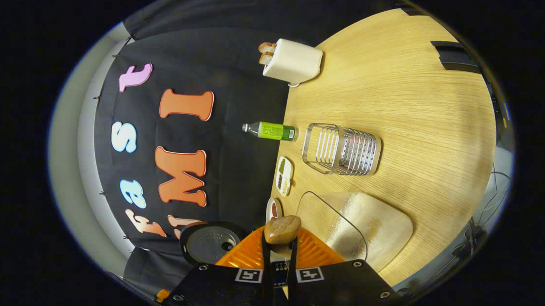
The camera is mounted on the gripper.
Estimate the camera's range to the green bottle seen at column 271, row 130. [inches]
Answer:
About 22 in.
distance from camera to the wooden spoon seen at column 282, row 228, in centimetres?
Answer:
About 11 cm.
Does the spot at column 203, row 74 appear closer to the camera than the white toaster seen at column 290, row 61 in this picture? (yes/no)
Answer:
No.
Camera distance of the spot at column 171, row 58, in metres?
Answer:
About 0.58 m.
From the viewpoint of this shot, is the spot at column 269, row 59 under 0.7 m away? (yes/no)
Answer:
Yes.
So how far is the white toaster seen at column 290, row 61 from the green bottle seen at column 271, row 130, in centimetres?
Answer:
About 28 cm.
